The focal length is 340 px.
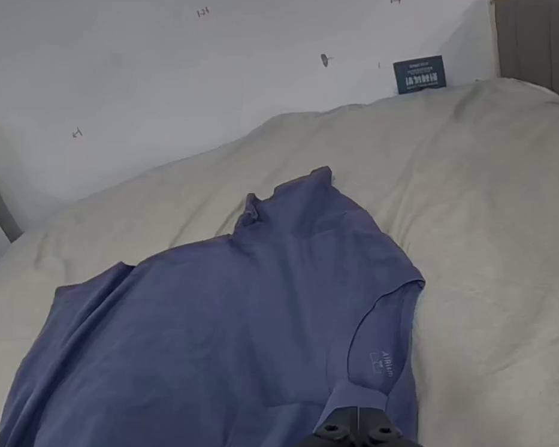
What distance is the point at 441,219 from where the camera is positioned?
0.397m

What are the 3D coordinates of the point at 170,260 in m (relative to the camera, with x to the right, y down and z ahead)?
(-0.177, 0.055, 0.535)

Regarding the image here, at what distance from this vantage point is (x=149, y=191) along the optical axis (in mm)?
948

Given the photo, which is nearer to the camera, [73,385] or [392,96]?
[73,385]

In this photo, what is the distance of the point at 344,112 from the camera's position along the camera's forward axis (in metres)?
1.017

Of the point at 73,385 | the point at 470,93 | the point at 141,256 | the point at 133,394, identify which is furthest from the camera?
the point at 470,93

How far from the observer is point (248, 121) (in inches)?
46.11

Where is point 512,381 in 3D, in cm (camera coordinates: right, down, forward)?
(17.8, 12.3, 20.1)

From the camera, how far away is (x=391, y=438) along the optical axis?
77 millimetres

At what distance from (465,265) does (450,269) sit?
0.70 inches

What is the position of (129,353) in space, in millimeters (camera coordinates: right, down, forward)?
(-198, 157, 394)

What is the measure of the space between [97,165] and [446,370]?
4.663 ft

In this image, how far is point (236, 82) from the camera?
3.640 ft

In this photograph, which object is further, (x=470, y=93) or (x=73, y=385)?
(x=470, y=93)

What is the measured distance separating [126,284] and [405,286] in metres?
0.430

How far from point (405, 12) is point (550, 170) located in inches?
32.43

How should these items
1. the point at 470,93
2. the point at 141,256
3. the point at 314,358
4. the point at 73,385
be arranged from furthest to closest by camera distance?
the point at 470,93, the point at 141,256, the point at 73,385, the point at 314,358

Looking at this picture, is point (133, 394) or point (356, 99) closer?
point (133, 394)

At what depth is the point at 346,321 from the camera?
1.043 feet

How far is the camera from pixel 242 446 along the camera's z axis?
0.250 metres

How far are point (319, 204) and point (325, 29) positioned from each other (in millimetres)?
792

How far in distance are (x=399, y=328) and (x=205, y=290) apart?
262mm

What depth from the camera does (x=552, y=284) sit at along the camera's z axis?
253 mm
